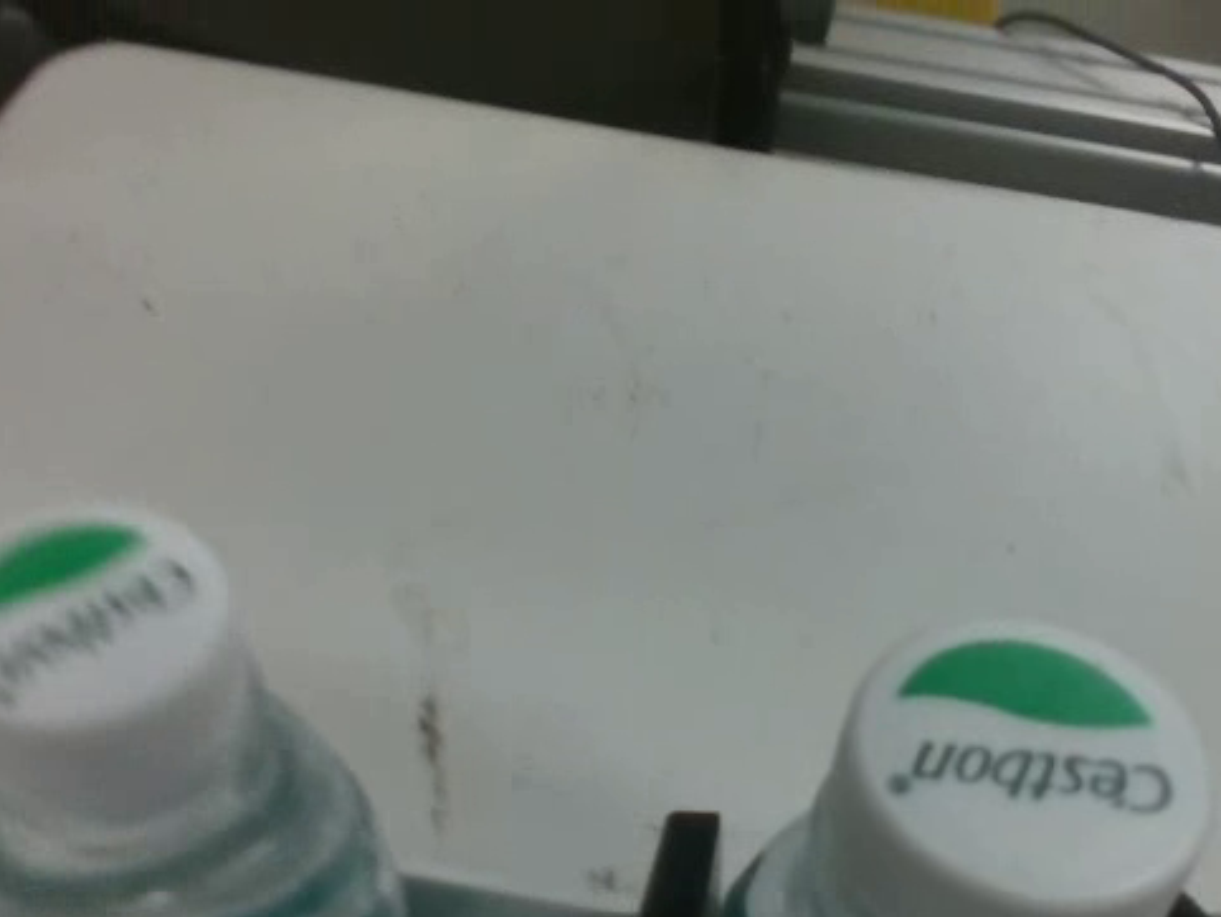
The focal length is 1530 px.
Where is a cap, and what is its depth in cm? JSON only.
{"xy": [89, 664], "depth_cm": 15.6}
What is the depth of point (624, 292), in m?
0.500
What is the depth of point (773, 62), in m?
0.564
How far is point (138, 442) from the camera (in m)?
0.441
